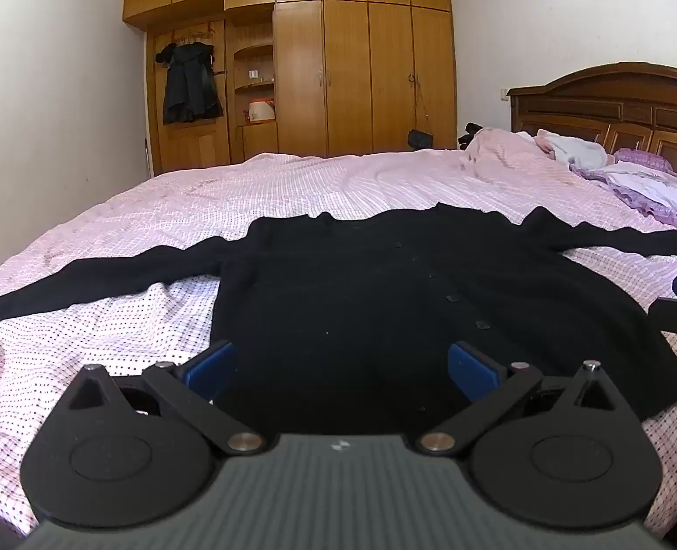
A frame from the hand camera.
**Need depth of the dark garment located at (x=189, y=90) from the camera. Measure in feet.**
9

**What's the camera depth reading for the wooden wardrobe located at (x=365, y=72)? Measure in feet.**
8

**Quick one: depth of the black button-front cardigan located at (x=343, y=291)? Measure in feet.**
1

**quick check: the pink checked bed sheet located at (x=124, y=326) or the point at (x=495, y=151) closer to cam?**
pink checked bed sheet located at (x=124, y=326)

**Depth check: which is nearer the camera, the point at (x=314, y=266) or the point at (x=472, y=153)?**
point at (x=314, y=266)

**how far away is the black button-front cardigan located at (x=343, y=291) from the dark garment located at (x=189, y=90)
Measure in feet.**
11

**Looking at this photo, what's the depth of the point at (x=188, y=8)? Measure in feet.**
7

**Tell me how far into the scene the point at (x=108, y=179) sits, measured from the camera. Measure in feet.**
7

